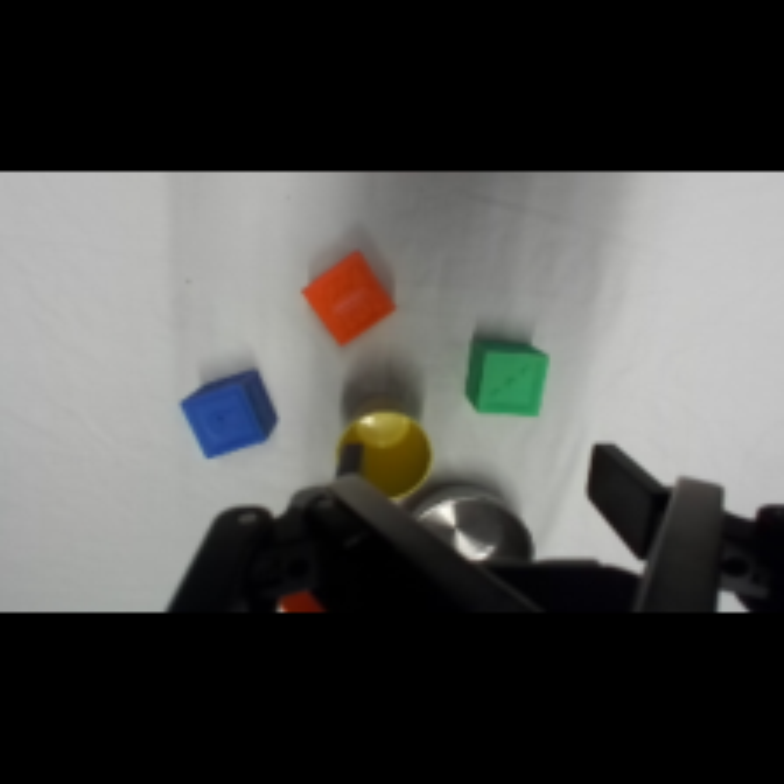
(1) Of the yellow cup and the blue cube located at 229,414, how many sit further left in the photo than the blue cube located at 229,414: none or one?
Solution: none
(2) Listing the blue cube located at 229,414 and the yellow cup by position from left to right, someone accidentally reversed the order. Which ended up last, the yellow cup or the blue cube located at 229,414?
Solution: the blue cube
